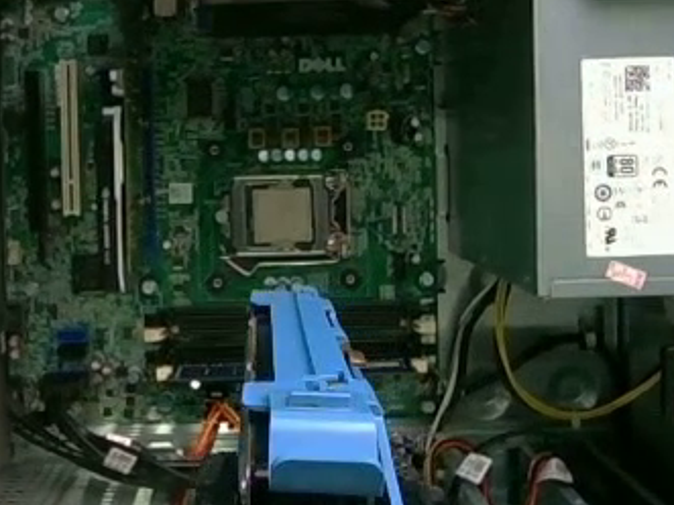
How far into the scene is the point at [200, 385], counting from the camera? Answer in a sentence. -> The point at [200, 385] sits 45 centimeters from the camera.
which is deeper the point at [534, 241] or the point at [542, 430]
Answer in a sentence. -> Between the point at [534, 241] and the point at [542, 430], the object deeper in the scene is the point at [542, 430].
The point at [292, 406] — depth? Answer in a sentence. -> From the lens, the point at [292, 406] is about 15 centimeters away.
Distance from the point at [534, 241] to the point at [542, 430]? Reply in plain English. -> Straight-line distance, the point at [542, 430] to the point at [534, 241]: 19 centimeters.
What is the distance between the camera and the point at [84, 190]? Answer in a sentence. -> The range from the camera to the point at [84, 190] is 43 centimeters.
What's the camera's distance to the point at [159, 49]? Answer in a sentence. -> The range from the camera to the point at [159, 49] is 44 centimeters.
Any idea how far the point at [159, 49] is from the point at [560, 467]? Answer in a sentence. -> The vector from the point at [159, 49] to the point at [560, 467] has a length of 30 centimeters.
